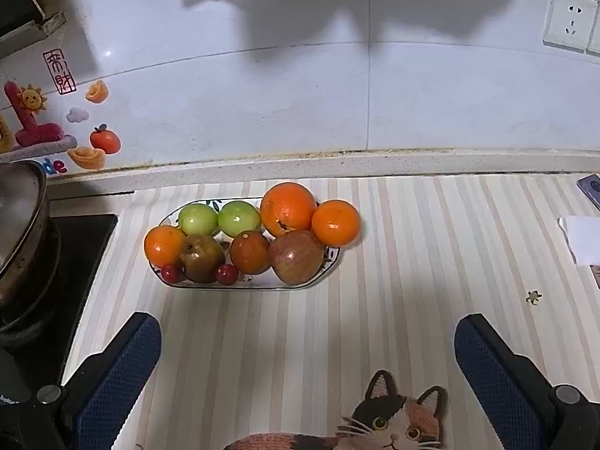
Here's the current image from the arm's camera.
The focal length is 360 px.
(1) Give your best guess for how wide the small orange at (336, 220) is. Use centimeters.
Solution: 6.1 cm
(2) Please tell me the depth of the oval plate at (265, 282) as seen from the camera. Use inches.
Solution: 18.3 in
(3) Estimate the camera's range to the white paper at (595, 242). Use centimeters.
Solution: 45.7 cm
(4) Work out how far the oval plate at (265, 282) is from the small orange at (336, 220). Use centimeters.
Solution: 12.3 cm
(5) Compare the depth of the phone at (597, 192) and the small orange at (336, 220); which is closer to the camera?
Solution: The small orange
